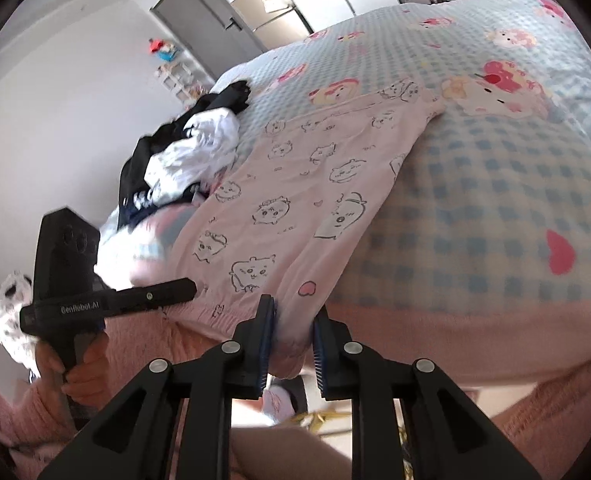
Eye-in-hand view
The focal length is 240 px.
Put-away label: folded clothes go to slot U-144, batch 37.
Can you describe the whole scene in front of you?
I'm looking at a bed covered with a blue and white checked blanket that has pink cartoon characters and a heart on it. My black gripper is at a pink garment printed with cartoon faces, while a hand holds another black device at the left. A pile of black and white fabric lies on the far left side of the bed, next to a pale wall.

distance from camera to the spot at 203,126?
approximately 57.4 cm

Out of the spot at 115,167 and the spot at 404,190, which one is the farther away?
the spot at 115,167

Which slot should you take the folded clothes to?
Slot U-144.

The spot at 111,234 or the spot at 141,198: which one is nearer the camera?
the spot at 141,198

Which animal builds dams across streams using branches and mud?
The beaver.

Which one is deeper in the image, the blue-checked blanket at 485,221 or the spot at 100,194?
the spot at 100,194

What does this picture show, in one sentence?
It shows a black gripper at a pink cartoon-print garment lying on a bed with a checked blanket, with a second hand-held device on the left.

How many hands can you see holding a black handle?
There is one hand holding a black handle.

